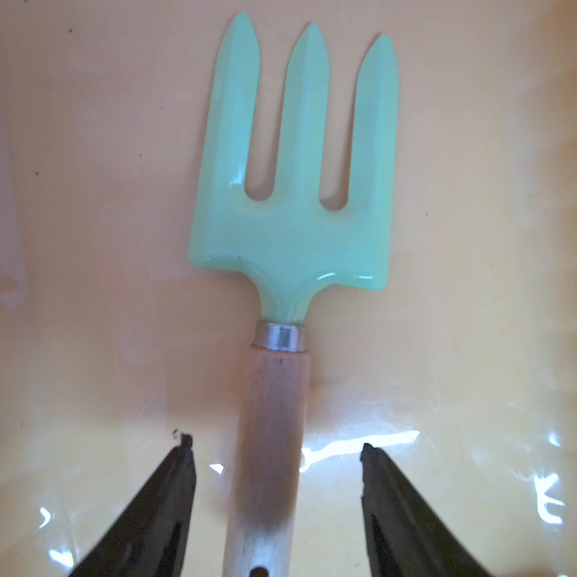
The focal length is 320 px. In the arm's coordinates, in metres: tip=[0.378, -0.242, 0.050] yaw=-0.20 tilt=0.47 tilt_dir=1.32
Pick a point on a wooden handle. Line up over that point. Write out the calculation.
Wooden handle: at (258, 537)
Where the gripper would land: (274, 458)
Offset right in the picture ≈ -0.005 m
Offset up in the picture ≈ -0.020 m
Picture right, in the arm's axes = (cos(yaw), sin(yaw)) = (cos(-0.20), sin(-0.20)) = (0.980, -0.199)
Picture up, in the arm's axes = (-sin(yaw), cos(yaw)) = (0.199, 0.980)
Move = offset right × picture right + offset up × picture up = -0.005 × (0.980, -0.199) + (-0.020) × (0.199, 0.980) = (-0.009, -0.019) m
New position = tip + move = (0.378, -0.242) + (-0.009, -0.019) = (0.369, -0.261) m
Distance to move = √((-0.009)² + (-0.019)²) = 0.021 m
Lined up to begin with (within 0.02 m)? 0.021 ≥ 0.02, so no
